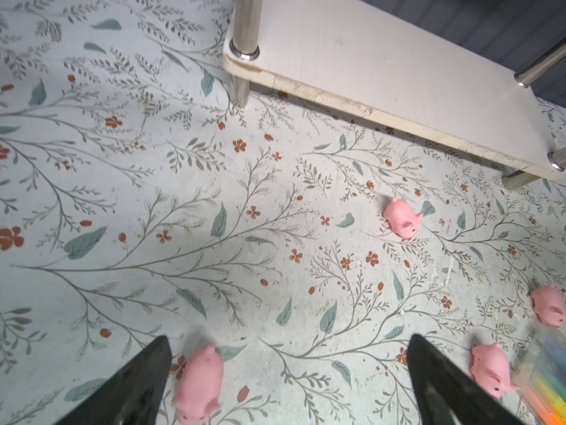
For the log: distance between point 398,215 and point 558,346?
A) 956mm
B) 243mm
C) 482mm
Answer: B
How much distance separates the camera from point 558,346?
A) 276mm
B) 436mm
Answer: A
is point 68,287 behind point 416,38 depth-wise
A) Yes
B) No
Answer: B
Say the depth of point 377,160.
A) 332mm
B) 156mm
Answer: A
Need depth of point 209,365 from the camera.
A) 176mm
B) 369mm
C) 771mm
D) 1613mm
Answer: A
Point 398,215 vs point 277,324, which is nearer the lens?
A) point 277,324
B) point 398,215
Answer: A
